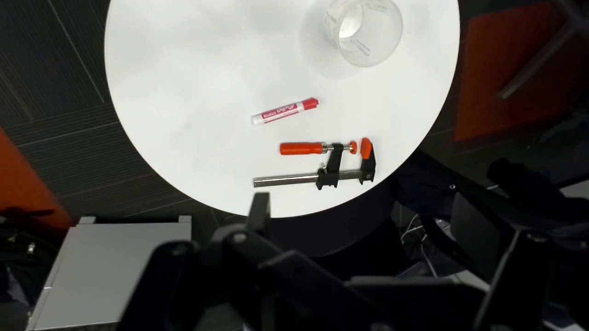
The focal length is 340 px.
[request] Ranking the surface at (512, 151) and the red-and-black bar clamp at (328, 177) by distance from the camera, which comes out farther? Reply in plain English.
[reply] Comparing how far the surface at (512, 151) and the red-and-black bar clamp at (328, 177) are from the camera, the farther is the surface at (512, 151).
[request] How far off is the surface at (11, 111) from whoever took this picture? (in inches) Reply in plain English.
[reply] The surface at (11, 111) sits 44.5 in from the camera.
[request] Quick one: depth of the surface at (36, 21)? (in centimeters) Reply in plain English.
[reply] The z-distance from the camera to the surface at (36, 21) is 101.1 cm.
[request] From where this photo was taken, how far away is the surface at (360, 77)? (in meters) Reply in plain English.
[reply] The distance from the camera to the surface at (360, 77) is 0.609 m.
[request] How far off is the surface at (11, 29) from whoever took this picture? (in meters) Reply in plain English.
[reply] From the lens, the surface at (11, 29) is about 1.007 m away.
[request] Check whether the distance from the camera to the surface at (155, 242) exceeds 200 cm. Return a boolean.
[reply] False
